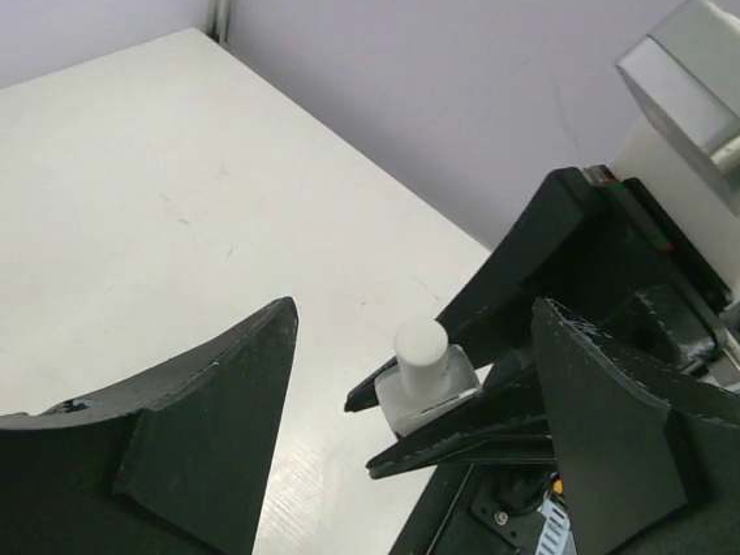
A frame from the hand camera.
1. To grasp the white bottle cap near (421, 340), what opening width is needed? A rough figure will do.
16 mm
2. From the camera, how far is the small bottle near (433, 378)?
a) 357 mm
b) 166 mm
b
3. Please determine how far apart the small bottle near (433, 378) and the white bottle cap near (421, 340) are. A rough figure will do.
15 mm
